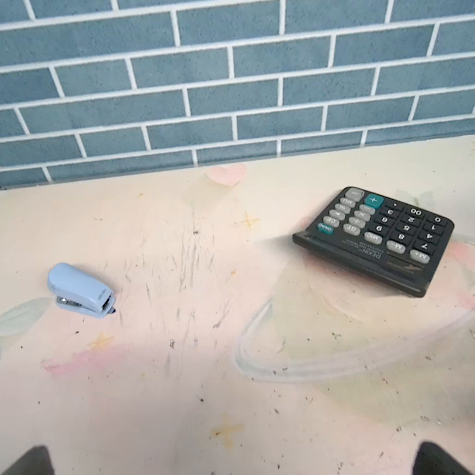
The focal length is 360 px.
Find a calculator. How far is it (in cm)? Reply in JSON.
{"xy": [372, 233], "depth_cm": 35.3}
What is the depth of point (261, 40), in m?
0.43
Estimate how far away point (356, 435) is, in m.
0.25
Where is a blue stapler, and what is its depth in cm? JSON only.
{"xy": [82, 294], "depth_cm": 32.1}
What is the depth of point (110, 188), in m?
0.48
